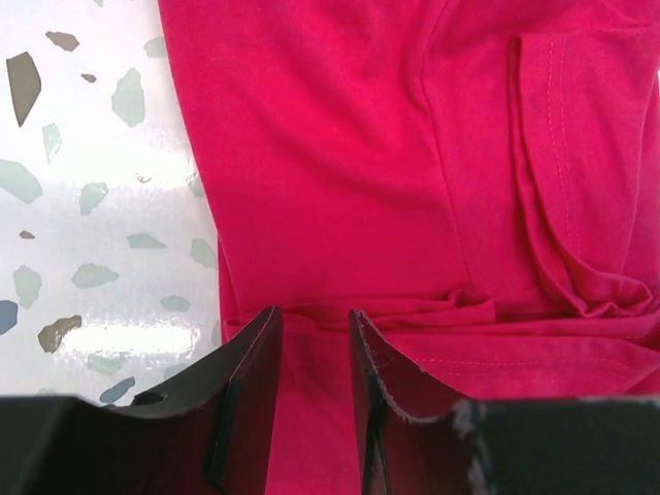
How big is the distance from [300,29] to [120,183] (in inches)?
3.72

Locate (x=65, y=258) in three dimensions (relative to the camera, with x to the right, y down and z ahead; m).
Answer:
(-0.109, 0.003, 0.161)

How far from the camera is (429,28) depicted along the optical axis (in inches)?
6.32

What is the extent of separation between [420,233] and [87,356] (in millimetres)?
148

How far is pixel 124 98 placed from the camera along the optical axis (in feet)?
0.520

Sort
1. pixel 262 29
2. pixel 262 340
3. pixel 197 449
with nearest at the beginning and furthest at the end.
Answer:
pixel 197 449, pixel 262 340, pixel 262 29

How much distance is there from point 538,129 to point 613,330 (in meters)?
0.093

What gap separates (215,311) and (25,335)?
0.075 meters

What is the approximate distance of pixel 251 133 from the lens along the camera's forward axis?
16.0cm

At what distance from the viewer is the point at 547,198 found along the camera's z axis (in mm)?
173

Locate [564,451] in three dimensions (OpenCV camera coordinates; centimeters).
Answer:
(1.8, 1.6, 3.1)

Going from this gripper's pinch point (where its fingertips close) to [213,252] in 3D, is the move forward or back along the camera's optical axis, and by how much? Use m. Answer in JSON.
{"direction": "forward", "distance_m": 0.022}

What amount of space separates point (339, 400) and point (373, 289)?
4.9cm

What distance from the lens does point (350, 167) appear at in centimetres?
16.3

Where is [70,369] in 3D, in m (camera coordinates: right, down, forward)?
(-0.110, 0.049, 0.165)

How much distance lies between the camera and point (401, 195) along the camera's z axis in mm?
165

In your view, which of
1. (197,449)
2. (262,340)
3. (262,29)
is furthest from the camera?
(262,29)

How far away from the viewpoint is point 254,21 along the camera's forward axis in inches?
6.15

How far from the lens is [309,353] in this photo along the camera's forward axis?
168 millimetres

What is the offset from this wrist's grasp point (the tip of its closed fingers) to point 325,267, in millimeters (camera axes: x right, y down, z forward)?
(3, -17, 20)

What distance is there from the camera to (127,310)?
0.546 ft

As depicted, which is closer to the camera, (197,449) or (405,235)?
(197,449)

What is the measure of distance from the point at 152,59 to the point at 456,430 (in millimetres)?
176

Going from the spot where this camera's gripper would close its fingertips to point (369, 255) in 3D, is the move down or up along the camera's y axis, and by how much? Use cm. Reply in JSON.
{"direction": "up", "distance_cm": 2.3}

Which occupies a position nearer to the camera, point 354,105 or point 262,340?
point 262,340

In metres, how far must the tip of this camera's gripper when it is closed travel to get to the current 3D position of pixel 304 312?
0.021

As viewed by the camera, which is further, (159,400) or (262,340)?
(262,340)
